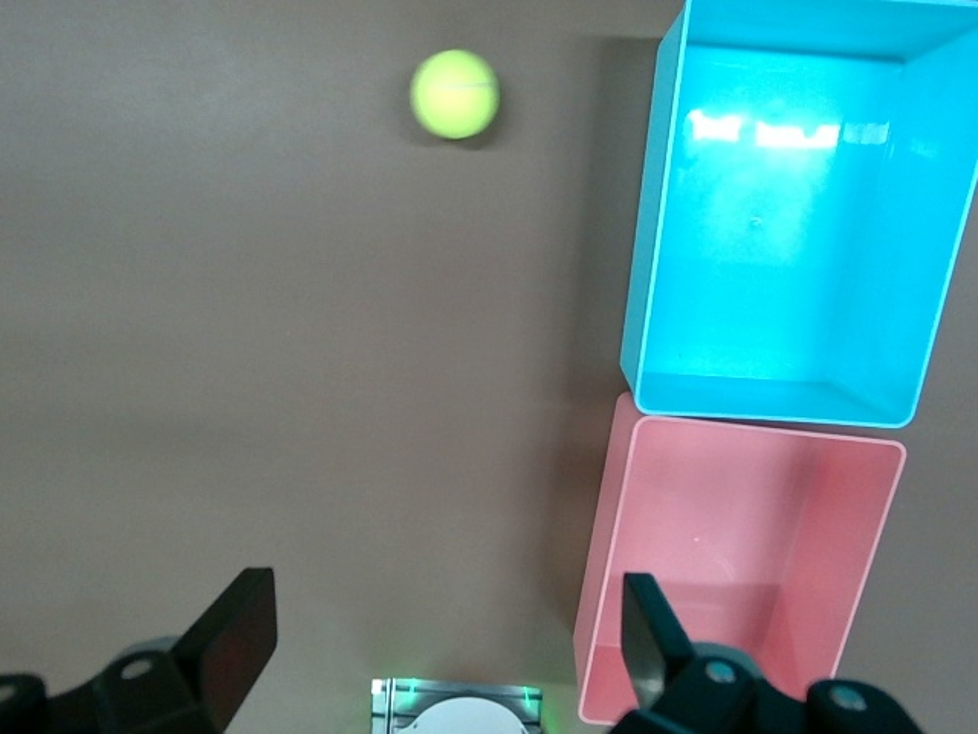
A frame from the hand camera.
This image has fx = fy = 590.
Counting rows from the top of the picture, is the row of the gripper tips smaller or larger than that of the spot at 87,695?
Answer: smaller
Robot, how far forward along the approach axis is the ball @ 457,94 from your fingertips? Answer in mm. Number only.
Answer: 344
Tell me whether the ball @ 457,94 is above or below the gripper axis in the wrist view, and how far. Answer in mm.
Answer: up: 245
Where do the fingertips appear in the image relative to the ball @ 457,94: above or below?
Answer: below
